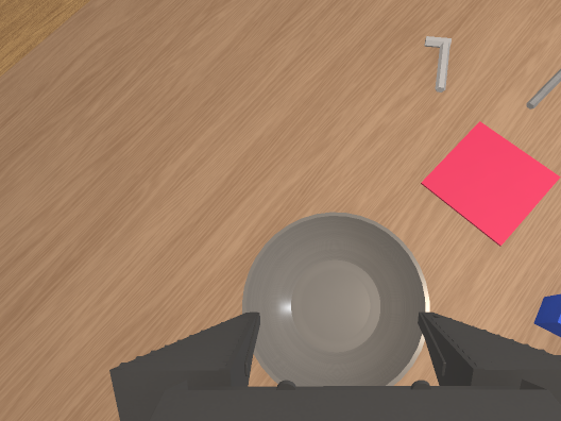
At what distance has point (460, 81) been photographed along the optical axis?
13.44 inches

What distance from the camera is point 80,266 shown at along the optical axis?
0.350m

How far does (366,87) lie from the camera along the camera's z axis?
0.358 metres

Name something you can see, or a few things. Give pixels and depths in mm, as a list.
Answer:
- tile (490, 182): 303 mm
- hex key (442, 60): 343 mm
- bowl (337, 303): 293 mm

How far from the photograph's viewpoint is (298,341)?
11.26 inches

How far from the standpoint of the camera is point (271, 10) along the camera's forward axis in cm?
41.0

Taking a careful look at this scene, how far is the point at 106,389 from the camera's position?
310mm

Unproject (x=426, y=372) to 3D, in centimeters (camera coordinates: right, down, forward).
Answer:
(11.4, 12.5, 26.8)

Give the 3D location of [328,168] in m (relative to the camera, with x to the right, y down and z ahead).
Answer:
(0.047, -0.039, 0.337)

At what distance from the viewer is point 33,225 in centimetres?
37.2

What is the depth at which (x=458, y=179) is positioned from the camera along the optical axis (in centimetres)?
30.9
